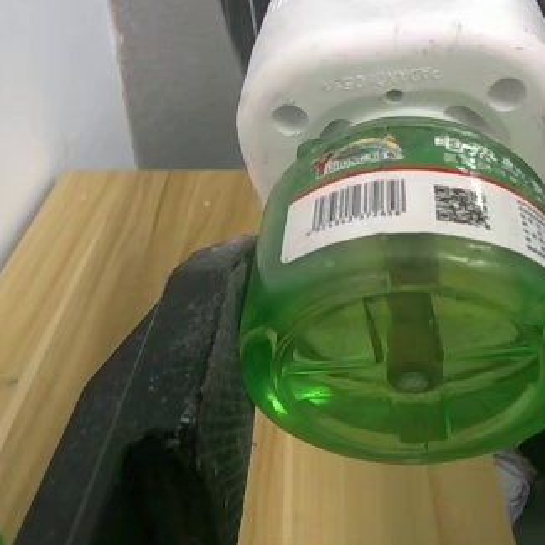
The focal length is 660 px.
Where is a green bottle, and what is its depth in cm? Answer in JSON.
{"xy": [413, 329], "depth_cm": 7.8}
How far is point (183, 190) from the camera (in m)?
0.497
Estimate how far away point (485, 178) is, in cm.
8.2
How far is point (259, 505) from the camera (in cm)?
29.3
